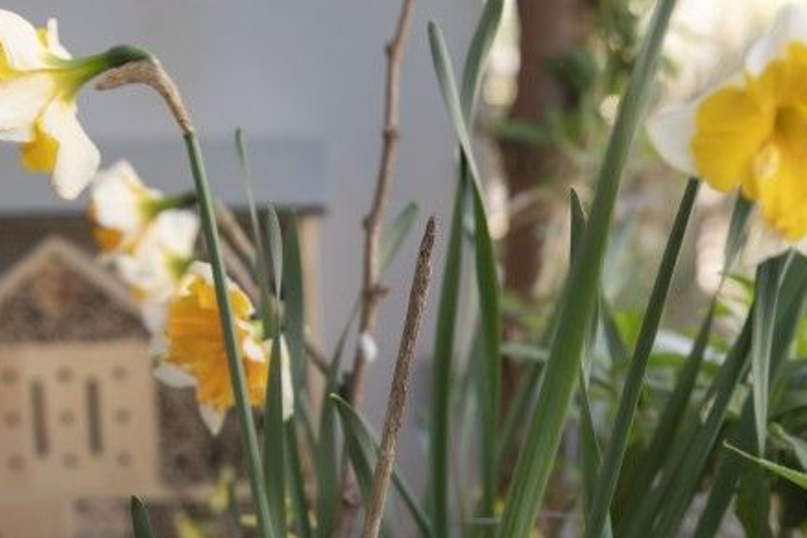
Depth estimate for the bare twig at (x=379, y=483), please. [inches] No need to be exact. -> 26 in
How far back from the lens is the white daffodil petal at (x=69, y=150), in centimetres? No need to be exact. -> 69 cm
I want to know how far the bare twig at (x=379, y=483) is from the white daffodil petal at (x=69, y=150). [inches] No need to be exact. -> 6 in
